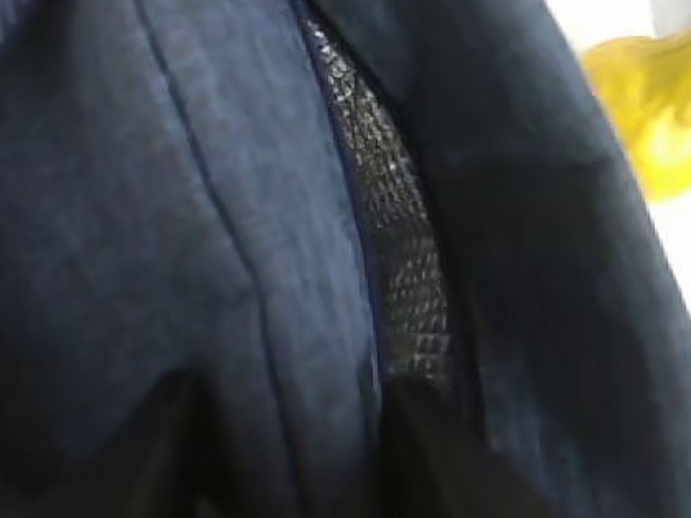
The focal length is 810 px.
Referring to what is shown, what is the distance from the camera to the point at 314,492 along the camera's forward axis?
93 mm

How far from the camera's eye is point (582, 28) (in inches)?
16.01

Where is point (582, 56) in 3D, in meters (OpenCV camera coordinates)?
(0.106, -0.091, 0.370)

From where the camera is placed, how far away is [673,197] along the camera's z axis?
0.375m

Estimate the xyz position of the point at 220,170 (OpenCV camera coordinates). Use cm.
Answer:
(-1.4, -1.0, 9.0)

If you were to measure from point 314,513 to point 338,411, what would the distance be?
0.012 m

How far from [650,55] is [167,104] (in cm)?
30.8

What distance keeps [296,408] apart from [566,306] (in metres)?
0.056

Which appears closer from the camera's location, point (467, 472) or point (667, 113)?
point (467, 472)

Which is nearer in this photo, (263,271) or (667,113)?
(263,271)

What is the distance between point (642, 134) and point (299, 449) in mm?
296

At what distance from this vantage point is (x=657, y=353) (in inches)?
5.07

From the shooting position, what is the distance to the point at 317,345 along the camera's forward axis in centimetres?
9.3

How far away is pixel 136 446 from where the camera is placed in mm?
92

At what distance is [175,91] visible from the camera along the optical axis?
89mm

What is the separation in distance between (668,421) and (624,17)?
339mm

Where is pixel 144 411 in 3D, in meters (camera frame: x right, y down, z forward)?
(-0.025, 0.019, 0.102)

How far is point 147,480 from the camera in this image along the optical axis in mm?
86

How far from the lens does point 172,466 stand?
91 millimetres

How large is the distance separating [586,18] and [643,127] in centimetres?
8.8

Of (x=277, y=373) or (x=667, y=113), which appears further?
(x=667, y=113)
